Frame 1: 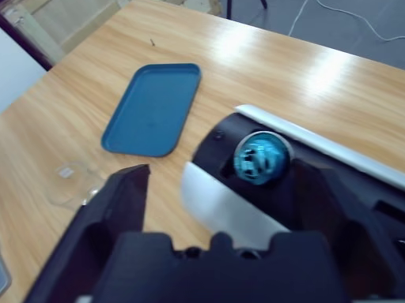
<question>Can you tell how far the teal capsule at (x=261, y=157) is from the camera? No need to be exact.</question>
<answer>12 centimeters</answer>
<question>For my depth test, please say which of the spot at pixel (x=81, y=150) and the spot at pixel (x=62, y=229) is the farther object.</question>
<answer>The spot at pixel (x=81, y=150)</answer>
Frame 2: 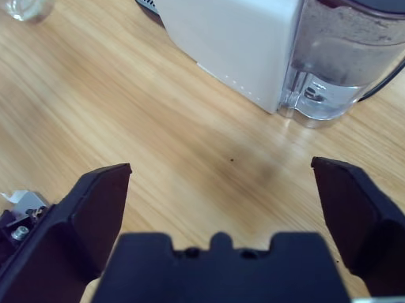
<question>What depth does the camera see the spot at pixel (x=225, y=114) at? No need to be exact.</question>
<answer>30 centimeters</answer>
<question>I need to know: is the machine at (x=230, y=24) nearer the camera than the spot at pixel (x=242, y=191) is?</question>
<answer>Yes</answer>
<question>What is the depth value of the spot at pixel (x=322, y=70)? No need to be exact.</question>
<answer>18 centimeters</answer>
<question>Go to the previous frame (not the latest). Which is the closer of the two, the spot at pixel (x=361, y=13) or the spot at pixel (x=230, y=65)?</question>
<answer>The spot at pixel (x=230, y=65)</answer>
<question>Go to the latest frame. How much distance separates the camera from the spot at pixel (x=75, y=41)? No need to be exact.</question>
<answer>39 centimeters</answer>
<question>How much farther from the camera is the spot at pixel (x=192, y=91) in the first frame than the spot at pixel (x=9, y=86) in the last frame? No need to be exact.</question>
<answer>12 centimeters</answer>
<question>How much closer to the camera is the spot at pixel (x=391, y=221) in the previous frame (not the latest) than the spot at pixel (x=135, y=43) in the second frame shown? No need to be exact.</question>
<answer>26 centimeters</answer>
